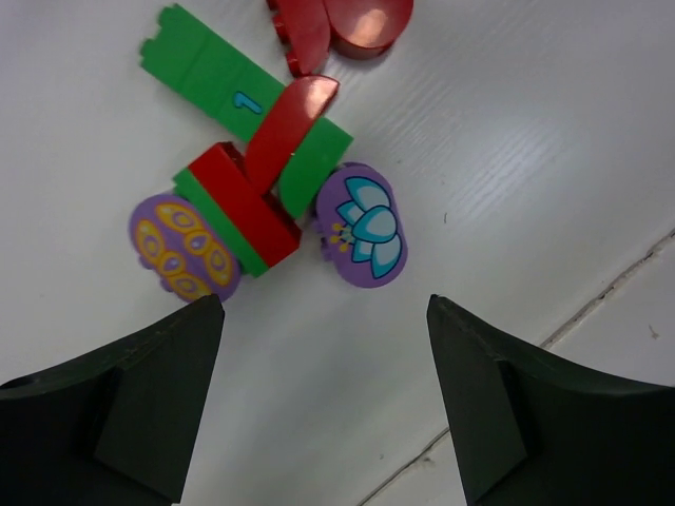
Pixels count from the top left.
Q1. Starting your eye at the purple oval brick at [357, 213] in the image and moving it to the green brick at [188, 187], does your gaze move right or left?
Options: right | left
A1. left

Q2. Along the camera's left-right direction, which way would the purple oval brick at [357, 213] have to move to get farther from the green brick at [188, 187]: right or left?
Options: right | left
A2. right

